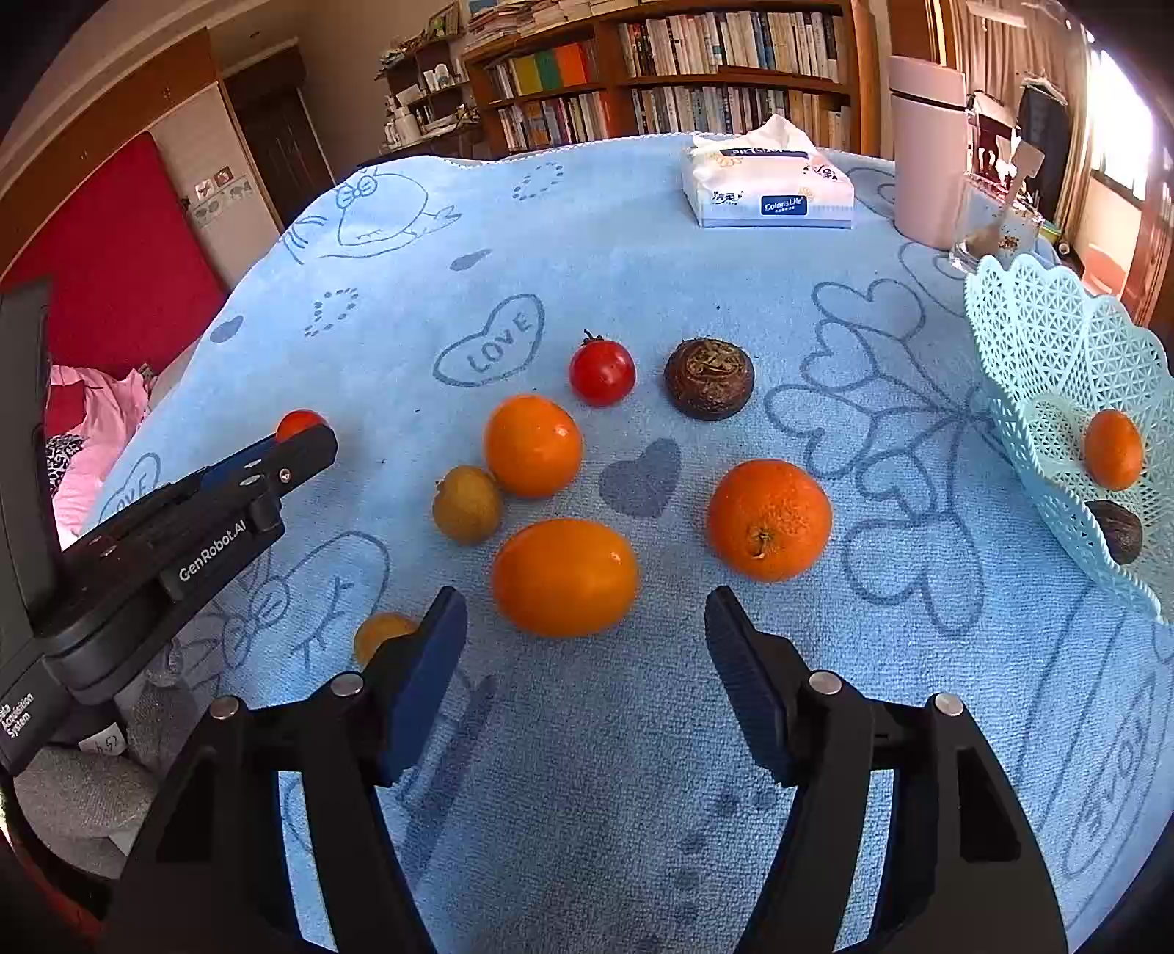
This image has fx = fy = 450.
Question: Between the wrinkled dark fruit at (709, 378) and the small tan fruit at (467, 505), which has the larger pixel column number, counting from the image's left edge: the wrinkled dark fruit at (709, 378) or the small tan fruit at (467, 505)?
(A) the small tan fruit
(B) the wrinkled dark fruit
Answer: B

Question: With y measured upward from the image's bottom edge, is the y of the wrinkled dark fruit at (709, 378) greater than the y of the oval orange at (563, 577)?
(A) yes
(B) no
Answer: A

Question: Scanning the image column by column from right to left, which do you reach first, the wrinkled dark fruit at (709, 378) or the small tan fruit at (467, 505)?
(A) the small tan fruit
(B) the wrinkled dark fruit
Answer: B

